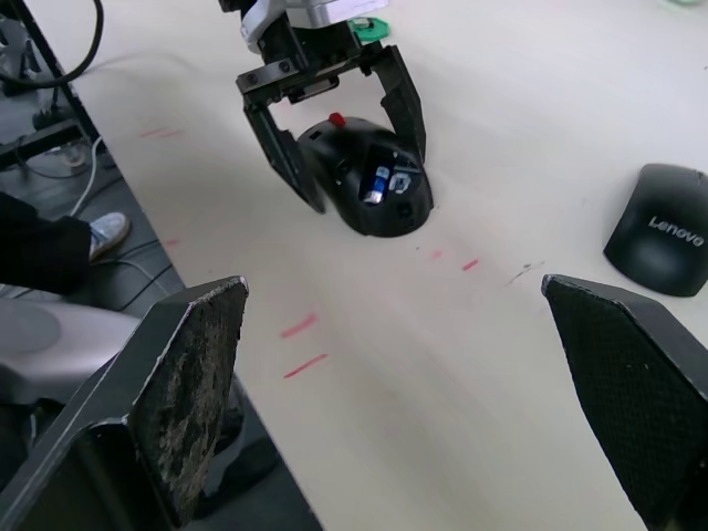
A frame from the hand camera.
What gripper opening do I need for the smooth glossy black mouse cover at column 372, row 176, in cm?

5.6 cm

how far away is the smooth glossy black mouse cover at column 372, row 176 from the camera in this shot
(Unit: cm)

24.9 cm

